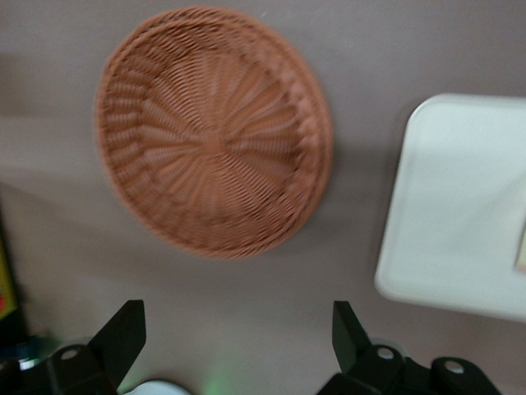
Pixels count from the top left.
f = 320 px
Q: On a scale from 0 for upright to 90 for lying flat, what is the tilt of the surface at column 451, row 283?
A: 89°
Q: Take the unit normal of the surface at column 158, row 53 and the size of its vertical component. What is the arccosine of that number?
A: 59°
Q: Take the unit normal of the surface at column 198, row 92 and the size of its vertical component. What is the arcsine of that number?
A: 89°
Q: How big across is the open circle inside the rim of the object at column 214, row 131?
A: 274mm
